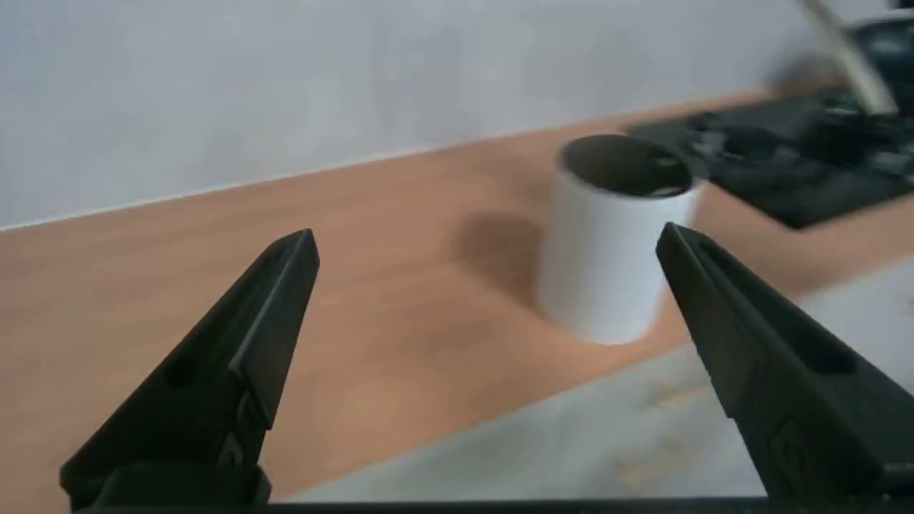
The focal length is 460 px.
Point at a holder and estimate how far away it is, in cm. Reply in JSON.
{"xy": [614, 234], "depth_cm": 45.7}
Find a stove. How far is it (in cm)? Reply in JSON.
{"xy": [773, 143], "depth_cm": 96.8}
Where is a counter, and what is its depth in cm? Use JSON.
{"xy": [374, 314], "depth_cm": 58.2}
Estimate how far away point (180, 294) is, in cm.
60.1
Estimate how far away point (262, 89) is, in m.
0.752
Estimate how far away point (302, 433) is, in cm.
45.9
